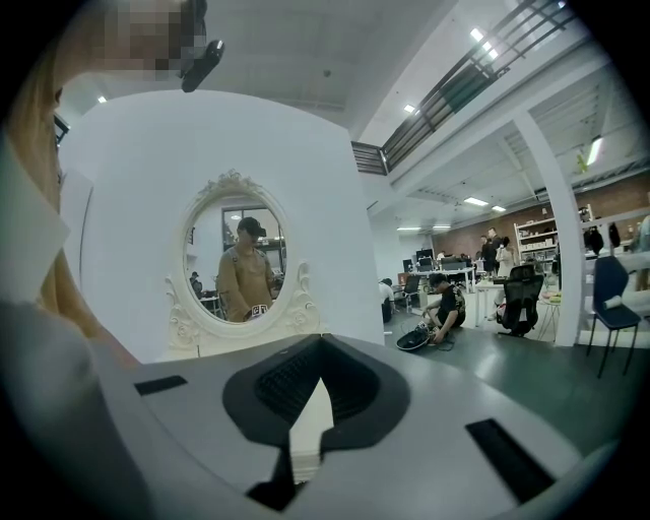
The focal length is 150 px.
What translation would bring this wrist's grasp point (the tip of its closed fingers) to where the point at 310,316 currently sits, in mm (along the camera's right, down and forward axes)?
(-55, 192, 519)

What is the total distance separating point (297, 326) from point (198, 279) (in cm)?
46.8

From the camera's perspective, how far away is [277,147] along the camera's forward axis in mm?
679

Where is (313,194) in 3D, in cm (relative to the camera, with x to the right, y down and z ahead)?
(-5.6, -31.1, 71.2)

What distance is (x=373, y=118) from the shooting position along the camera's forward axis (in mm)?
3230

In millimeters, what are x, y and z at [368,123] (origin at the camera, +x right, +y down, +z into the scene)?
(1217, -3806, 3421)

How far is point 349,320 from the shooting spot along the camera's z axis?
69.7cm

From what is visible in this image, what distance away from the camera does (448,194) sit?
3.051m

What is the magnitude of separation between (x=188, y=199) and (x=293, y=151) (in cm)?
56.0

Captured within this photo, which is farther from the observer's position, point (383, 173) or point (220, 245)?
point (383, 173)

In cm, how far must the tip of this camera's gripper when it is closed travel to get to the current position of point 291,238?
57.5

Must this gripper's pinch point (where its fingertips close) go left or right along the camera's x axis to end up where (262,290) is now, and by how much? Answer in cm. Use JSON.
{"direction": "left", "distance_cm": 25.8}

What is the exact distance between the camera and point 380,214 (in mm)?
3999

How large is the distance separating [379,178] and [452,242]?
3803 millimetres

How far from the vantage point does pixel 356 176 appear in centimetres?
83.4

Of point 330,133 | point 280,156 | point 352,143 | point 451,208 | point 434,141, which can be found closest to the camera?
point 280,156

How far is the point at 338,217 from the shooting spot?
2.448 feet

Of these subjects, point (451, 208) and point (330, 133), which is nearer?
point (330, 133)

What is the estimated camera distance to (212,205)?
0.585 m

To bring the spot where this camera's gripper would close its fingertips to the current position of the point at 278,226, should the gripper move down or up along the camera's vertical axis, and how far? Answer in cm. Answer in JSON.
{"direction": "up", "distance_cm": 19.3}

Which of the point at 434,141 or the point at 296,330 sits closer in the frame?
the point at 296,330

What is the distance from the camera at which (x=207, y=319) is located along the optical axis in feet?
1.677

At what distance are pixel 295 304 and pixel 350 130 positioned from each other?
5223 millimetres

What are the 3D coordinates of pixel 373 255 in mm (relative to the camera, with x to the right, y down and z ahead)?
(257, -17, 796)

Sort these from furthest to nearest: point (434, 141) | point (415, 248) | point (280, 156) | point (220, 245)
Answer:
point (415, 248) → point (434, 141) → point (280, 156) → point (220, 245)

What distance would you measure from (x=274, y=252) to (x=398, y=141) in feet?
11.425

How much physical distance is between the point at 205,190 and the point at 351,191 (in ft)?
2.366
